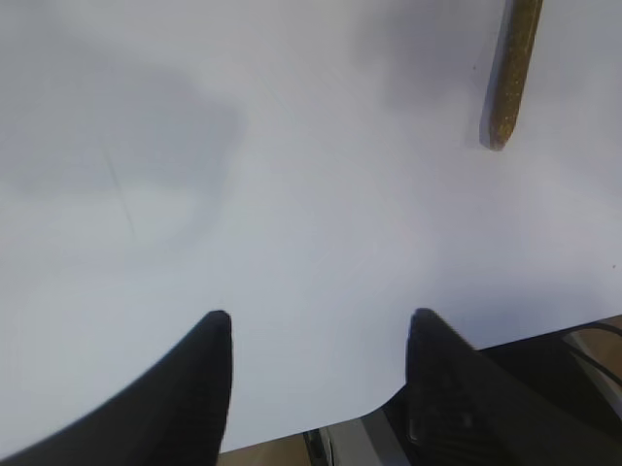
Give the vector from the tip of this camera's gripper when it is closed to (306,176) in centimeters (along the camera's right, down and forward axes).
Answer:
(-0.5, -5.5, 15.0)

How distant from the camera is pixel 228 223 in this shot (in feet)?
0.889

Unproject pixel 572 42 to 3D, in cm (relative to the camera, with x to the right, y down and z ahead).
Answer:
(14.8, -9.9, 27.2)

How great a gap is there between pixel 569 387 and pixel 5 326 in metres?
0.581

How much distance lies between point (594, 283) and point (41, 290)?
329mm

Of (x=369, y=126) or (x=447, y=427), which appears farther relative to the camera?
(x=369, y=126)

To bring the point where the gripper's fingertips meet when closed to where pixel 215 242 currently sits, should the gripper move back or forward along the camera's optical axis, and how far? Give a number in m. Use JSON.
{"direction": "forward", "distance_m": 0.151}

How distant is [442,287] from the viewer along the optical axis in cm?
29.2

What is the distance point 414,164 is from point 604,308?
158 mm

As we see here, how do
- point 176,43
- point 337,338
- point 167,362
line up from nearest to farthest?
point 167,362 → point 176,43 → point 337,338

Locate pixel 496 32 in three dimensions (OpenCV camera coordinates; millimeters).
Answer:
(103, -102, 267)

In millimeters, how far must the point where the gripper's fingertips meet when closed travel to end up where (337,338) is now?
176

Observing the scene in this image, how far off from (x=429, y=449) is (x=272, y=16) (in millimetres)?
221

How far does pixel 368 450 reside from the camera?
2.176ft

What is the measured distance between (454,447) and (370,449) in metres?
0.640

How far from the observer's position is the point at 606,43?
27.4 centimetres

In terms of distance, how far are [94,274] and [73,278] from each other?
0.038 feet

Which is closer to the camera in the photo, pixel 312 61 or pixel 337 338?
pixel 312 61

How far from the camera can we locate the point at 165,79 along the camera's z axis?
0.830 ft

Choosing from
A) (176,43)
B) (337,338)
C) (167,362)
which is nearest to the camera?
(167,362)

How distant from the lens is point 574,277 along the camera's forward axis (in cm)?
30.1

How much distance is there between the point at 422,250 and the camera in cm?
28.6

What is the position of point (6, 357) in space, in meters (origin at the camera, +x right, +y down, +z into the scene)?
(-0.171, 0.079, 0.271)

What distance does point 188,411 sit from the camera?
0.272 feet

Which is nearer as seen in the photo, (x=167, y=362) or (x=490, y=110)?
(x=167, y=362)

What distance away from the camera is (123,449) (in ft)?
0.209

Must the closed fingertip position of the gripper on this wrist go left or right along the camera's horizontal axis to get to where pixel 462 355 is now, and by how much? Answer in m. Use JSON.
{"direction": "right", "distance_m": 0.027}
